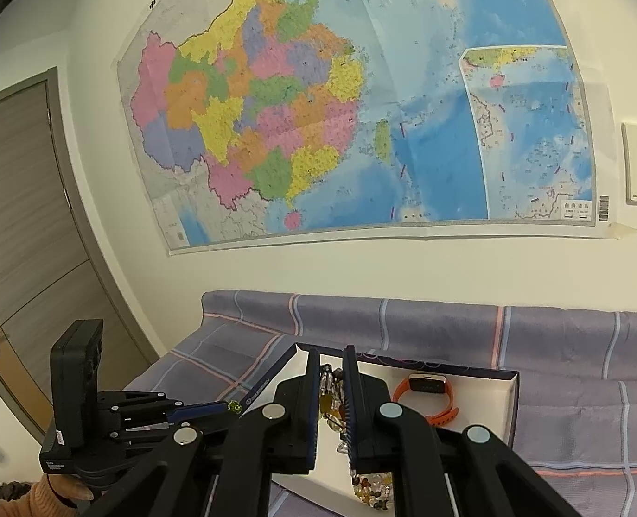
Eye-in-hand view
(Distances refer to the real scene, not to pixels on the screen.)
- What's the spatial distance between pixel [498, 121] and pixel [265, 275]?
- 18.0 in
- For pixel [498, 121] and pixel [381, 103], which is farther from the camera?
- pixel [381, 103]
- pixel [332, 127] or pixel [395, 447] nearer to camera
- pixel [395, 447]
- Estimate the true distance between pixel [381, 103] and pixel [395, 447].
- 12.6 in
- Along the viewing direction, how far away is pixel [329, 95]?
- 12.1 in
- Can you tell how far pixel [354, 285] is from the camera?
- 16.9 in
